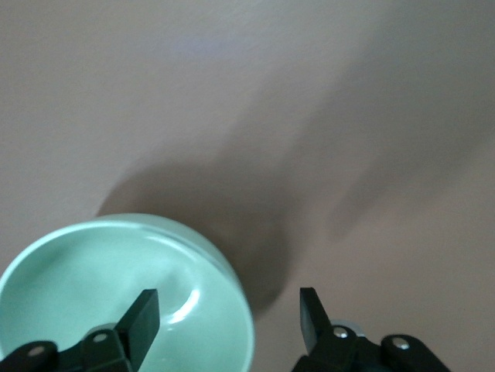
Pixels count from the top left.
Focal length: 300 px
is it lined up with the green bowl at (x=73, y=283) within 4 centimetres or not no
